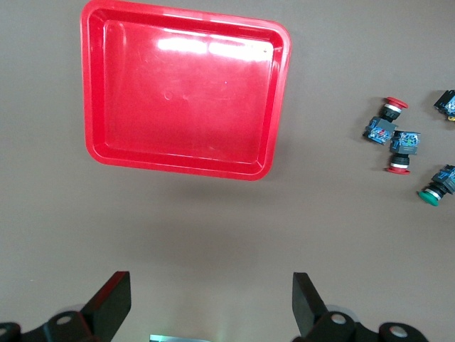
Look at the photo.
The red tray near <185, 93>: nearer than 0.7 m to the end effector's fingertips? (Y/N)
Y
